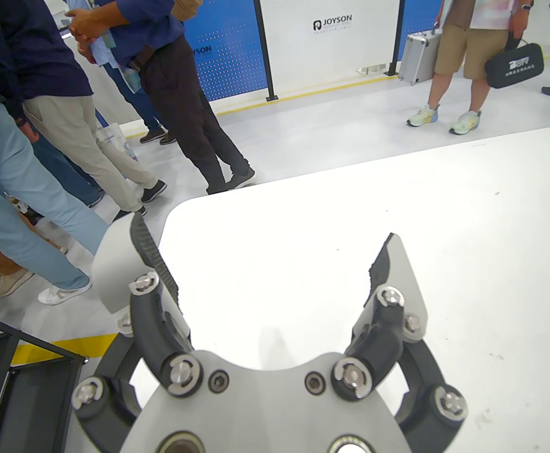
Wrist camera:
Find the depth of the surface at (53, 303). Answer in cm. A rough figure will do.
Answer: about 117 cm
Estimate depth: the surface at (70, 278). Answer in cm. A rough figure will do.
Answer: about 113 cm
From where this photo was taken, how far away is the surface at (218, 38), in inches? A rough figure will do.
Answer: about 82 in
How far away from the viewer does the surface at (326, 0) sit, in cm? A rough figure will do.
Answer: about 193 cm
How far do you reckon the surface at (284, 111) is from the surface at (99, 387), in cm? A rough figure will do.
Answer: about 252 cm
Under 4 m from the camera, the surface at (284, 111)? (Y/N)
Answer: Y
